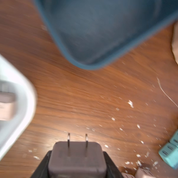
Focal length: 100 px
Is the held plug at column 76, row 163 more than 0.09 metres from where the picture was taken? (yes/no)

No

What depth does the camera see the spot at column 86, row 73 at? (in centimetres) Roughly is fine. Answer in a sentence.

In this image, the depth of the spot at column 86, row 73 is roughly 21 centimetres.

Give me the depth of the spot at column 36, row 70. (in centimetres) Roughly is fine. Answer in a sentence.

Measured from the camera, the spot at column 36, row 70 is 19 centimetres away.

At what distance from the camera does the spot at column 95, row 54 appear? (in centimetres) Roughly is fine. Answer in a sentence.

The camera is separated from the spot at column 95, row 54 by 21 centimetres.

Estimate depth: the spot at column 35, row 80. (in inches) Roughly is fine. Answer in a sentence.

The range from the camera to the spot at column 35, row 80 is 7 inches.

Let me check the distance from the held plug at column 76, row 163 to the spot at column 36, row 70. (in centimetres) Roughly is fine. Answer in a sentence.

Going straight from the held plug at column 76, row 163 to the spot at column 36, row 70 covers 17 centimetres.

